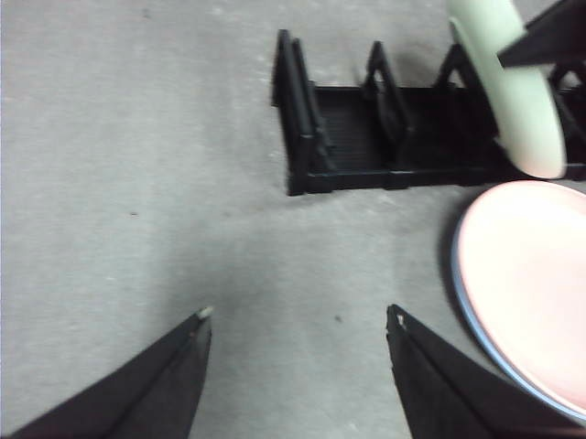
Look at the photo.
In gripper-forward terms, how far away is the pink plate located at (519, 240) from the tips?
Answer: 9.8in
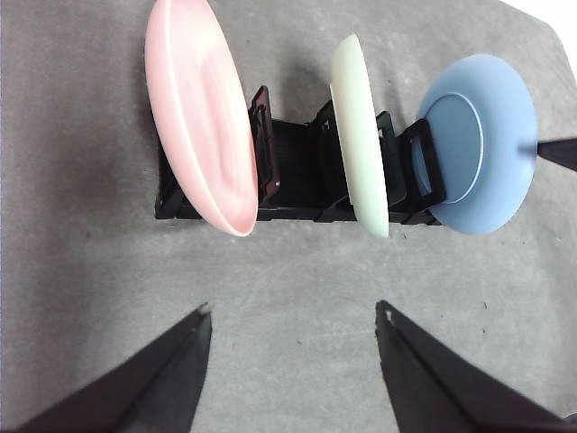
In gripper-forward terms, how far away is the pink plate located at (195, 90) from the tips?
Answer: 9.8in
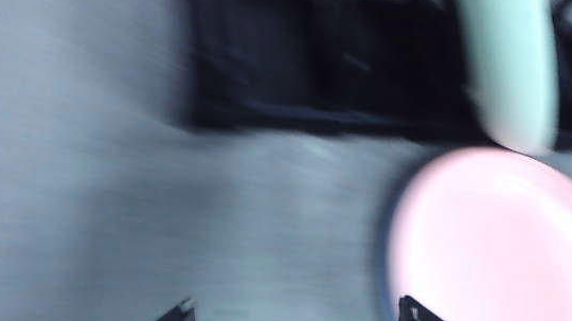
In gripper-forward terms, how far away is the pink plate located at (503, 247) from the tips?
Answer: 8.3in
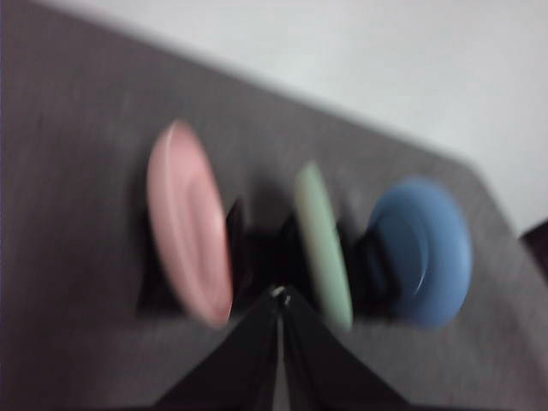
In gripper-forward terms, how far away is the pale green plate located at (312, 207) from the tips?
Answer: 10.1in
